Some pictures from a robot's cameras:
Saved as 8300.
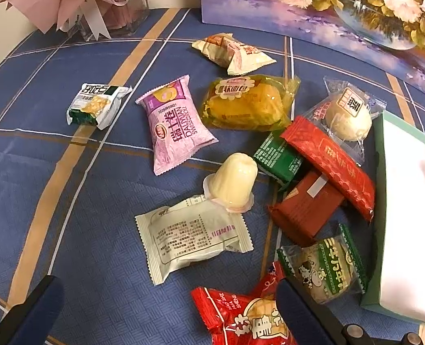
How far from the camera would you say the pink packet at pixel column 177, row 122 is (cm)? 27.9
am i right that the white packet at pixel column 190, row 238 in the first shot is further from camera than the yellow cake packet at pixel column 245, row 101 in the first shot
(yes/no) no
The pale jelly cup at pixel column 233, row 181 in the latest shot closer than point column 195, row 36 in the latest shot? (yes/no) yes
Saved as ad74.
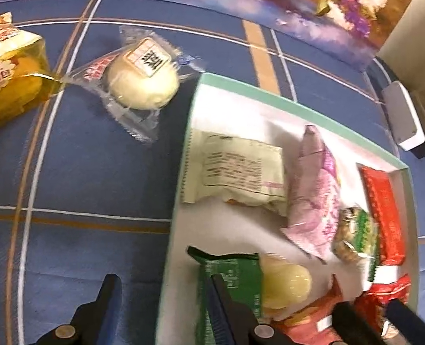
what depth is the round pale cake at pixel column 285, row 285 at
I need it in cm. 15.9
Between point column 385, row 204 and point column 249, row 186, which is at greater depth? point column 385, row 204
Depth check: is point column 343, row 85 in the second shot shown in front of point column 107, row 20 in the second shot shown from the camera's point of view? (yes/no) no
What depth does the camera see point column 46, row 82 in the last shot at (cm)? 17.7
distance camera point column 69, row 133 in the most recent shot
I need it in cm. 18.7
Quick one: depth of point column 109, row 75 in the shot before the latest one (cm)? 36.5
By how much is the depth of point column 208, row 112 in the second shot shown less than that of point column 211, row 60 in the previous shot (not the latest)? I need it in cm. 13.9
